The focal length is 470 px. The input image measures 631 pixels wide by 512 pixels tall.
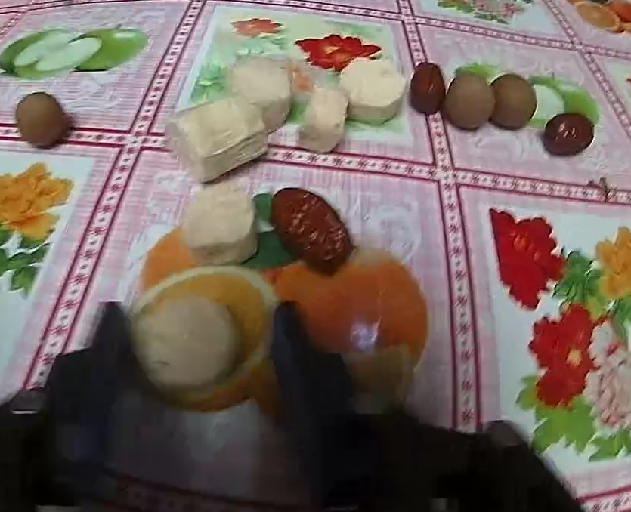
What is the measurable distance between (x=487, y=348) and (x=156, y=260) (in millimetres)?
107

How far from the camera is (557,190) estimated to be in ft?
0.576

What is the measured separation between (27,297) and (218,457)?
0.077 metres

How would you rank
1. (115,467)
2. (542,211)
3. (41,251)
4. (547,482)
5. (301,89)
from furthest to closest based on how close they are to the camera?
(301,89) → (542,211) → (41,251) → (115,467) → (547,482)

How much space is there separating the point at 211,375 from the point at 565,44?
278 mm

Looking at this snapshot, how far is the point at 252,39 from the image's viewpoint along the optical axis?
210 mm

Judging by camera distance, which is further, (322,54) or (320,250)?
(322,54)

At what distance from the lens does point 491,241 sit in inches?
6.25

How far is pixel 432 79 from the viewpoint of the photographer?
7.25 inches

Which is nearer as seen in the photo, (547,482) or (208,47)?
(547,482)

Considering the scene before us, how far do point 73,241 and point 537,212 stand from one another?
17.0cm

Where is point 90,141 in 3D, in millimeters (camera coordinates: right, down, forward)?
(-87, -44, 163)

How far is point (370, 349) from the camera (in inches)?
5.24

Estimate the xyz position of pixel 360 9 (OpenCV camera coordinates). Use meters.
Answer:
(0.032, -0.137, 0.239)

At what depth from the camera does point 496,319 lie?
14.2 cm

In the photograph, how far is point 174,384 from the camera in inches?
4.42

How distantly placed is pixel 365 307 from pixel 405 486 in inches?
3.01

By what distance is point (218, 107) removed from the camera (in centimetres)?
14.5

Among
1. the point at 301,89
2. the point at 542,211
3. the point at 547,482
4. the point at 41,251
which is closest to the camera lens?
the point at 547,482

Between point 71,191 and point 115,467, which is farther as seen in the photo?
point 71,191

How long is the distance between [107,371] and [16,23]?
25.1 cm

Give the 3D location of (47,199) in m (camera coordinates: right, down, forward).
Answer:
(-0.095, -0.019, 0.146)

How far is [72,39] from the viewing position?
20.1 cm
